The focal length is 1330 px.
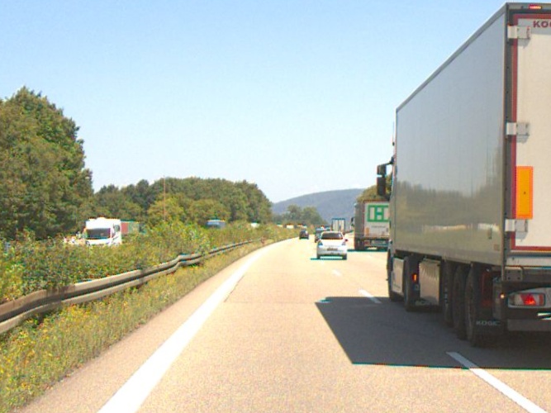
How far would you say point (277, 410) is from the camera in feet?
37.6

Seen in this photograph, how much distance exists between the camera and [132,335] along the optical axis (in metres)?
19.4

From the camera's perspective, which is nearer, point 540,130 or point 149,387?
point 149,387

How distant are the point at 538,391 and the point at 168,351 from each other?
5602 mm

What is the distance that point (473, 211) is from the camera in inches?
701

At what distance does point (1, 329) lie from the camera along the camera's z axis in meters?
13.8

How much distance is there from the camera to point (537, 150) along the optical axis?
46.1ft

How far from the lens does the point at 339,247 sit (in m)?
72.5

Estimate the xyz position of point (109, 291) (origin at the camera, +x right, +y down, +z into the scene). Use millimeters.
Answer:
(-2805, 1376, 22551)

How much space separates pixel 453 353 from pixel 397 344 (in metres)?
1.51

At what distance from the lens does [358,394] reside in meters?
12.5

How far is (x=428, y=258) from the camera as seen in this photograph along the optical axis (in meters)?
25.0

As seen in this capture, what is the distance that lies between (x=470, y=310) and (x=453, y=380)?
194 inches

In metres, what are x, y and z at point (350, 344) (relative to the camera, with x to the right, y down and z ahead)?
(1.03, 1.80, 18.25)

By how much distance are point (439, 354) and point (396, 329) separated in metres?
4.42

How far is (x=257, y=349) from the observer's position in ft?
57.0

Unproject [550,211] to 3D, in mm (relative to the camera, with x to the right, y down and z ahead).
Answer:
(2904, 59, 14012)

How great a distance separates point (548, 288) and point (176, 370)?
4.13 m

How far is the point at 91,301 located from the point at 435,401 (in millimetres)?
9909
